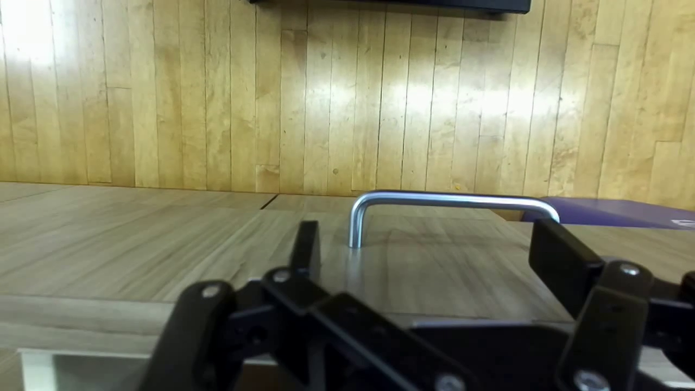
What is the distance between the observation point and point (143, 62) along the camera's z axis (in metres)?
0.89

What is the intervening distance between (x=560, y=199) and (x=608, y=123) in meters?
0.21

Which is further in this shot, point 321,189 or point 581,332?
point 321,189

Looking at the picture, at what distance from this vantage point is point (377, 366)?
76 millimetres

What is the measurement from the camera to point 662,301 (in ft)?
0.36

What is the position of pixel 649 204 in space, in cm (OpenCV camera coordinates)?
(63.5, 1.9, 84.6)

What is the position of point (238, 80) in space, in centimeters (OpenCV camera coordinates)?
(-25.0, -25.8, 89.4)

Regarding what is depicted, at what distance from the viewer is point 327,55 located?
89.0 cm

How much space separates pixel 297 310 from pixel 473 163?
0.90 metres

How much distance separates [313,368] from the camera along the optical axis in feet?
0.33

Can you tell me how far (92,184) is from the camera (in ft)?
3.04

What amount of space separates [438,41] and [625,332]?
89.9 cm

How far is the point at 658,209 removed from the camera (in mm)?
765

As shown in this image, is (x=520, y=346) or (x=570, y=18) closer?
(x=520, y=346)

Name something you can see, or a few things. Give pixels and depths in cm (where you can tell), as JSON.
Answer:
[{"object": "silver bar handle", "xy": [450, 199]}, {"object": "wood-plank floor", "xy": [326, 109], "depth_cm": 90.8}]

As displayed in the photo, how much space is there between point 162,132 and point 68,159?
228 millimetres

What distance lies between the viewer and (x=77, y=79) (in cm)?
89.5
